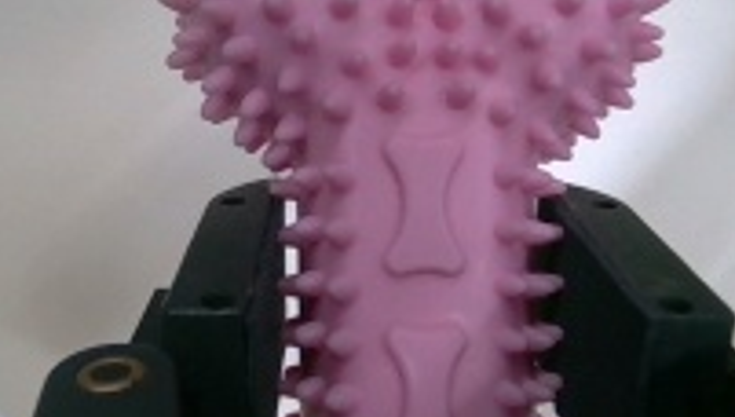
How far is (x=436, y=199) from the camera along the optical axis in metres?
0.08

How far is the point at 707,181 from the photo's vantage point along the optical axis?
0.836 feet

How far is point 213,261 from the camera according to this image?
0.08 meters

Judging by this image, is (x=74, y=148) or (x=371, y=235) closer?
(x=371, y=235)

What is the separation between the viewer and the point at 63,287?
0.23 metres

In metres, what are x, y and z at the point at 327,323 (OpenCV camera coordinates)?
(-0.004, 0.011, 0.077)

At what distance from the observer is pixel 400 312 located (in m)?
0.08

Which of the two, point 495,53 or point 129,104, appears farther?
point 129,104

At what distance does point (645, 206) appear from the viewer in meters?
0.25

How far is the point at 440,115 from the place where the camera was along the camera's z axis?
0.255 feet

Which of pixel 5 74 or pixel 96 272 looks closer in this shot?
pixel 5 74

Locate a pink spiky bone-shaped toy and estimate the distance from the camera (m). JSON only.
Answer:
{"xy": [418, 217], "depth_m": 0.076}

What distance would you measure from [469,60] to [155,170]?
0.18 m

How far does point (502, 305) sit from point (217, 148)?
7.32 inches

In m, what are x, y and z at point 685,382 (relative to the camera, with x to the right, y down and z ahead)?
(0.028, 0.015, 0.072)

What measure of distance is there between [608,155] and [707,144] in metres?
0.03

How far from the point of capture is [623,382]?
0.07 meters

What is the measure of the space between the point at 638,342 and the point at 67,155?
0.604ft
